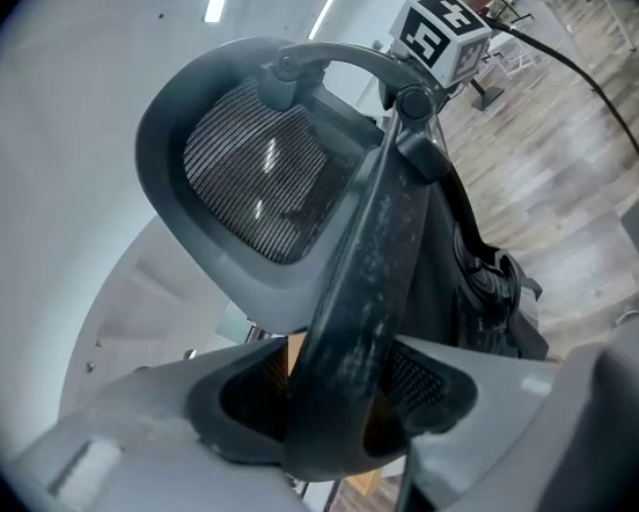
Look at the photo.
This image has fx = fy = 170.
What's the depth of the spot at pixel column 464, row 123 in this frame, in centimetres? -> Around 143.7 centimetres
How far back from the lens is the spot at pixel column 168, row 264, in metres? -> Around 3.422 metres
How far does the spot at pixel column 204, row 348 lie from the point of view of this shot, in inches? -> Around 180.9 inches
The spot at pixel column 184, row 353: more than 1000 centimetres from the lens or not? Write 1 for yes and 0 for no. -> 0
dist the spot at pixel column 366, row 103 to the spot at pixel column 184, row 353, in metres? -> Around 8.488 metres
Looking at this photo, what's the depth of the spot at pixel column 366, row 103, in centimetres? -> Around 342.0 centimetres
